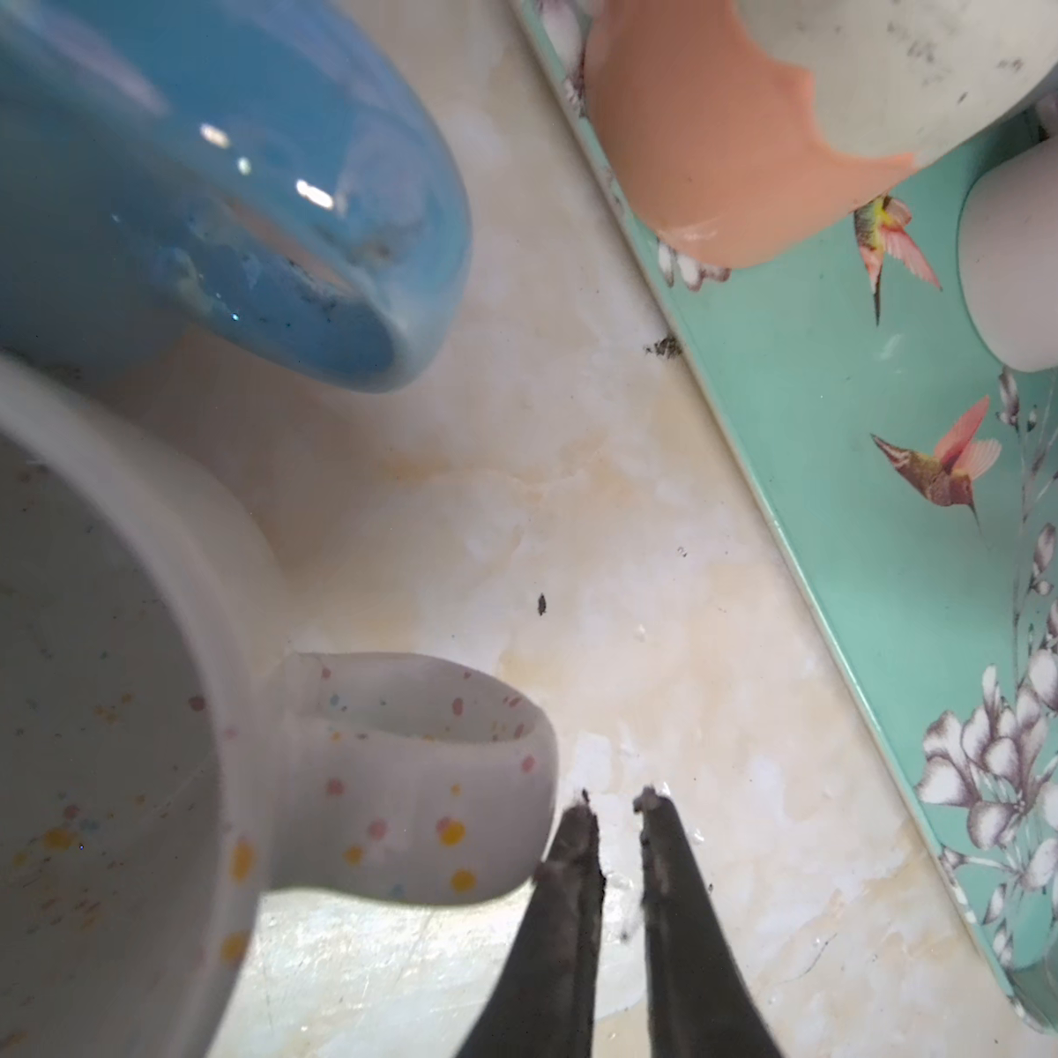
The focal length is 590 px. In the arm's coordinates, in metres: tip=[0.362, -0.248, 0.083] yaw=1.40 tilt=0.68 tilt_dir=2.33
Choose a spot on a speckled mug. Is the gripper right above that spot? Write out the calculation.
Speckled mug: at (61, 755)
Where the gripper would land: (494, 724)
Gap right in the picture ≈ -0.088 m
Gap up in the picture ≈ 0.006 m (measured parallel to the ground, though from here the point appears below the landing spot)
Picture right, in the arm's axes = (cos(yaw), sin(yaw)) = (cos(1.40), sin(1.40)) = (0.170, 0.985)
Picture up, in the arm's axes = (-sin(yaw), cos(yaw)) = (-0.985, 0.170)
Move = gap right × picture right + gap up × picture up = -0.088 × (0.170, 0.985) + 0.006 × (-0.985, 0.170) = (-0.021, -0.086) m
Target = tip + move = (0.362, -0.248) + (-0.021, -0.086) = (0.341, -0.334) m
Distance to move = √((-0.021)² + (-0.086)²) = 0.089 m
Lined up (within 0.02 m)? 0.089 ≥ 0.02, so no
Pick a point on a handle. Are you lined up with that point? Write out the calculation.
Handle: at (420, 799)
Where the gripper would land: (494, 724)
Gap right in the picture ≈ -0.032 m
Gap up in the picture ≈ 0.018 m (measured parallel to the ground, though from here the point appears below the landing spot)
Picture right, in the arm's axes = (cos(yaw), sin(yaw)) = (cos(1.40), sin(1.40)) = (0.170, 0.985)
Picture up, in the arm's axes = (-sin(yaw), cos(yaw)) = (-0.985, 0.170)
Move = gap right × picture right + gap up × picture up = -0.032 × (0.170, 0.985) + 0.018 × (-0.985, 0.170) = (-0.023, -0.028) m
Target = tip + move = (0.362, -0.248) + (-0.023, -0.028) = (0.339, -0.276) m
Distance to move = √((-0.023)² + (-0.028)²) = 0.036 m
Lined up (within 0.02 m)? 0.036 ≥ 0.02, so no
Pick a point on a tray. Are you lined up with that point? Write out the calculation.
Tray: at (1054, 637)
Where the gripper would land: (494, 724)
Gap right in the picture ≈ 0.248 m
Gap up in the picture ≈ 0.005 m
Picture right, in the arm's axes = (cos(yaw), sin(yaw)) = (cos(1.40), sin(1.40)) = (0.170, 0.985)
Picture up, in the arm's axes = (-sin(yaw), cos(yaw)) = (-0.985, 0.170)
Move = gap right × picture right + gap up × picture up = 0.248 × (0.170, 0.985) + 0.005 × (-0.985, 0.170) = (0.037, 0.245) m
Target = tip + move = (0.362, -0.248) + (0.037, 0.245) = (0.399, -0.003) m
Distance to move = √(0.037² + 0.245²) = 0.248 m
Lined up (within 0.02 m)? 0.248 ≥ 0.02, so no
